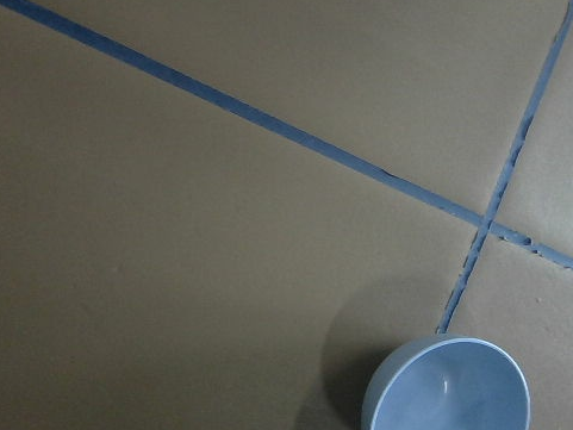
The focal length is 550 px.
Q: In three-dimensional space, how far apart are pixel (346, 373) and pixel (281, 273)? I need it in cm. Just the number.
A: 9.9
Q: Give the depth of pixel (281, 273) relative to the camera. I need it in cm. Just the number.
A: 41.4
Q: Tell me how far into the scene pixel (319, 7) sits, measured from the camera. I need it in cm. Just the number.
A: 39.5
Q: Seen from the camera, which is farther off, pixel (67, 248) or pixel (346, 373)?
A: pixel (346, 373)
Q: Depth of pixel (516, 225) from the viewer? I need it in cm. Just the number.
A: 46.8
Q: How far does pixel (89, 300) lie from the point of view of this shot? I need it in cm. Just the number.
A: 37.9
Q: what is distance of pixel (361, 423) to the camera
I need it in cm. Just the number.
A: 41.8
